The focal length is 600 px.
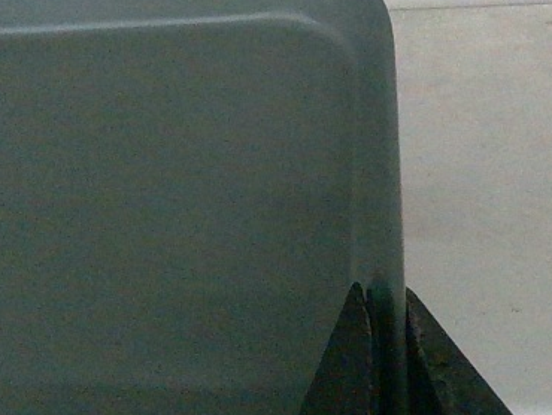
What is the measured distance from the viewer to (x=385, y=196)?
4.23 inches

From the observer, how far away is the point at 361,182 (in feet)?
0.400

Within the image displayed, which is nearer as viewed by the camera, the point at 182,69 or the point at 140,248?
the point at 140,248

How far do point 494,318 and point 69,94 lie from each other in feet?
0.475

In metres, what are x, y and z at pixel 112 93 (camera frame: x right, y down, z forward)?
(-0.040, -0.028, 0.149)

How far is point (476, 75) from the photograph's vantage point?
0.872 ft

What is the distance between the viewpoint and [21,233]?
129mm

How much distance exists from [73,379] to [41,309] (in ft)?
0.055

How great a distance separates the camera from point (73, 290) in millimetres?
119

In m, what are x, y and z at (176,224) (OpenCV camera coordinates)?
(-0.020, 0.003, 0.124)

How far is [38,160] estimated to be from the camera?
0.140 metres

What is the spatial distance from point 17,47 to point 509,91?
0.197 meters

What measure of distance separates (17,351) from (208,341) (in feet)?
0.118

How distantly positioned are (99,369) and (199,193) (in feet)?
0.129

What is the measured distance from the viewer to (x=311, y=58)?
144mm

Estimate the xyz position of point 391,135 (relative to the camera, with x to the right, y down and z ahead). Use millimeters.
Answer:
(23, -15, 117)

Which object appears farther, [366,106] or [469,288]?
[469,288]

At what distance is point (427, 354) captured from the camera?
3.19 inches

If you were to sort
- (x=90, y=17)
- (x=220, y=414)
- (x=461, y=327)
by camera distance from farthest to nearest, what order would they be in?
(x=461, y=327), (x=90, y=17), (x=220, y=414)

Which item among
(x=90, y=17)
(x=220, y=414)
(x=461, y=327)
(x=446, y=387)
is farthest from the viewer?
(x=461, y=327)

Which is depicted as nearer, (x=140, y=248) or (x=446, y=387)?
(x=446, y=387)

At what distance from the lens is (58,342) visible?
0.373 ft
